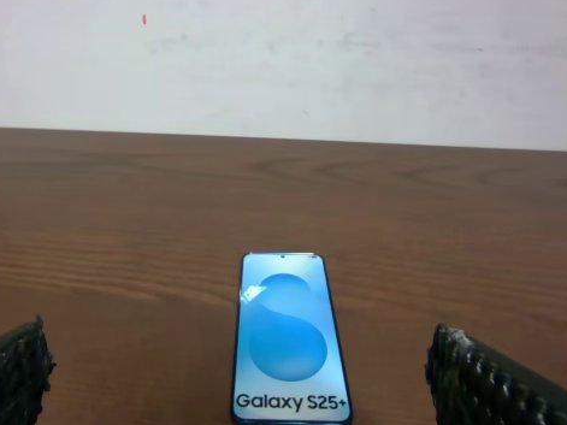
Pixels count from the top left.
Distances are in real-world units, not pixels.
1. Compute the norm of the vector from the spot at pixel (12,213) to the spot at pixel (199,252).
around 22 centimeters
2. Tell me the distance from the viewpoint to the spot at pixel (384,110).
around 58 centimeters
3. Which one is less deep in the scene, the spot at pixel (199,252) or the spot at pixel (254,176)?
the spot at pixel (199,252)
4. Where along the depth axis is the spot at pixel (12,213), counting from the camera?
around 40 centimeters
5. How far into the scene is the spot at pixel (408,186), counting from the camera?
around 50 centimeters
